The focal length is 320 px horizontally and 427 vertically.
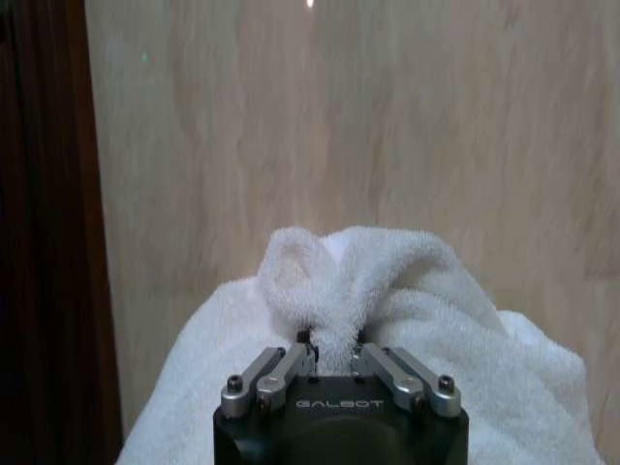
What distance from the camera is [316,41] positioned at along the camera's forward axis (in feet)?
0.786

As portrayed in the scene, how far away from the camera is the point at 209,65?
0.245 meters

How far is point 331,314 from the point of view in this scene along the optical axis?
0.209 meters

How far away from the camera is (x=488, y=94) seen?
0.235m

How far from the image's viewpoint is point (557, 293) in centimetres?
23.9

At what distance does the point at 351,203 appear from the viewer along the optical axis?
0.243m

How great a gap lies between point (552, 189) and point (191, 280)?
0.283 m

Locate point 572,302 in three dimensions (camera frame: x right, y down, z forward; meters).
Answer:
(0.199, 0.038, 0.238)

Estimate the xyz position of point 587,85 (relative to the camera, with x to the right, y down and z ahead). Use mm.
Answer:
(203, -83, 231)

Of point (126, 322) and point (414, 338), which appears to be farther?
point (126, 322)

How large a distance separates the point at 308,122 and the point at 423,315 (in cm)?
13.5

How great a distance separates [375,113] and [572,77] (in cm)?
14.6

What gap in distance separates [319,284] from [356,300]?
2.9 cm

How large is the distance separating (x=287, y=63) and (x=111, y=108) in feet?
0.469

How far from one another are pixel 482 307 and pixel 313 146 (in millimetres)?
149

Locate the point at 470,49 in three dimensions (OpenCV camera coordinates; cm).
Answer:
(11.9, -10.5, 23.4)

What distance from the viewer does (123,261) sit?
0.252 meters

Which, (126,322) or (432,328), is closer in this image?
(432,328)

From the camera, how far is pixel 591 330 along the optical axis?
0.786ft

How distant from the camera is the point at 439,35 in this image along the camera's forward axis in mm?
235
